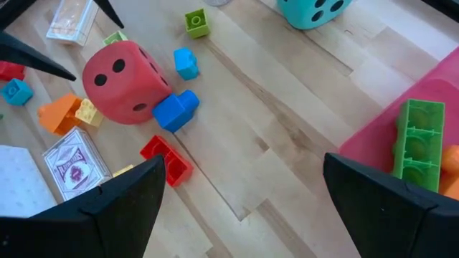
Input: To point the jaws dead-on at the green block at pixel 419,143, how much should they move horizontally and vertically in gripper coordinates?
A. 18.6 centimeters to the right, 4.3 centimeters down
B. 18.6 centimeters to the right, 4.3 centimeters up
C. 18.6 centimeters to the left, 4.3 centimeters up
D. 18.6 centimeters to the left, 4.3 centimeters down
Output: A
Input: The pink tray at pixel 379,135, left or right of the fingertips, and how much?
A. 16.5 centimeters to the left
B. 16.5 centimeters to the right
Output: B
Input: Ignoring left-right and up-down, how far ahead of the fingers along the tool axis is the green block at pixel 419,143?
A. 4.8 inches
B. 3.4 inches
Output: A
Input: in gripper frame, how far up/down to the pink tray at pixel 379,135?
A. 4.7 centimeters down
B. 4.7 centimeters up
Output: A
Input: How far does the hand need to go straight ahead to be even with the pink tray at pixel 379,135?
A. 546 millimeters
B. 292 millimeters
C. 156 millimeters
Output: C
